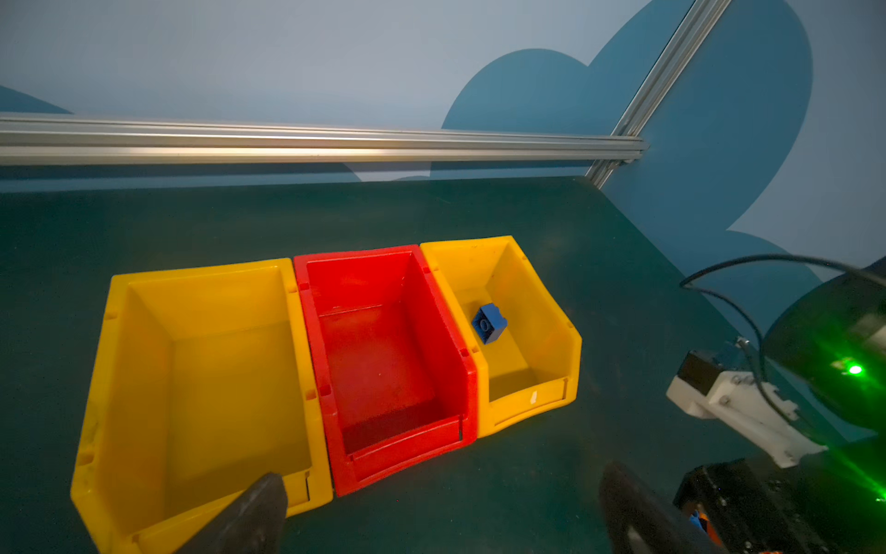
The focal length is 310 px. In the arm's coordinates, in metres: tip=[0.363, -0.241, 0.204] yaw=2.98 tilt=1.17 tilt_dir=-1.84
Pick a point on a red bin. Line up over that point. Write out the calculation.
Red bin: pixel (395, 372)
Going straight down, the gripper lands at: (371, 538)
Offset right in the picture ≈ 0.007 m
Offset up in the picture ≈ 0.126 m
Picture right, in the arm's axes = (cos(yaw), sin(yaw)) = (cos(2.98), sin(2.98)) = (-0.987, 0.161)
Picture up, in the arm's axes = (-sin(yaw), cos(yaw)) = (-0.161, -0.987)
Move = offset right · picture right + offset up · picture up = 0.007 · (-0.987, 0.161) + 0.126 · (-0.161, -0.987) = (-0.027, -0.123) m
New position = tip + move = (0.363, -0.241) + (-0.027, -0.123) = (0.336, -0.364) m
Length of the move = √((-0.027)² + (-0.123)²) = 0.126 m
Lined up already (within 0.02 m)? 0.126 ≥ 0.02, so no
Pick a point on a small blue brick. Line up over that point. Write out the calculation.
Small blue brick: pixel (490, 324)
Going straight down, the gripper lands at: (371, 538)
Offset right in the picture ≈ 0.105 m
Offset up in the picture ≈ 0.178 m
Picture right, in the arm's axes = (cos(yaw), sin(yaw)) = (cos(2.98), sin(2.98)) = (-0.987, 0.161)
Picture up, in the arm's axes = (-sin(yaw), cos(yaw)) = (-0.161, -0.987)
Move = offset right · picture right + offset up · picture up = 0.105 · (-0.987, 0.161) + 0.178 · (-0.161, -0.987) = (-0.132, -0.159) m
New position = tip + move = (0.363, -0.241) + (-0.132, -0.159) = (0.231, -0.400) m
Length of the move = √((-0.132)² + (-0.159)²) = 0.207 m
Lined up already (within 0.02 m)? 0.207 ≥ 0.02, so no
